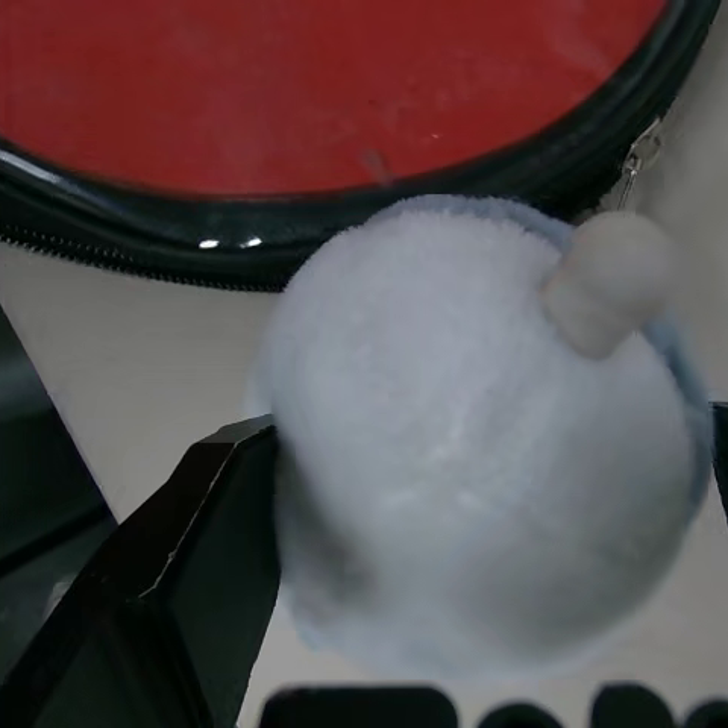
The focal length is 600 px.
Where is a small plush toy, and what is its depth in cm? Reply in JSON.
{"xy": [473, 469], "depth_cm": 7.2}
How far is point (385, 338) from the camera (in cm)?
7.8
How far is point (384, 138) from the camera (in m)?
0.130
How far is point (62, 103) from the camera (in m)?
0.123
